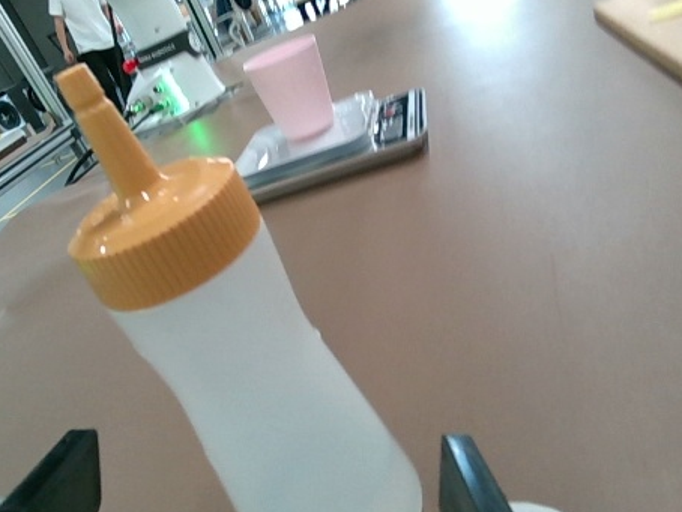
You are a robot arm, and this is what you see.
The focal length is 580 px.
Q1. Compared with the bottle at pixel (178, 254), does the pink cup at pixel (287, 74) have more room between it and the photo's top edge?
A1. No.

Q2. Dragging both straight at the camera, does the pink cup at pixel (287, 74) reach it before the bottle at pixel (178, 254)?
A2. No.

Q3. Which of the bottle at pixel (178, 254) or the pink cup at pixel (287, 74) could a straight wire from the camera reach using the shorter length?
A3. The bottle.

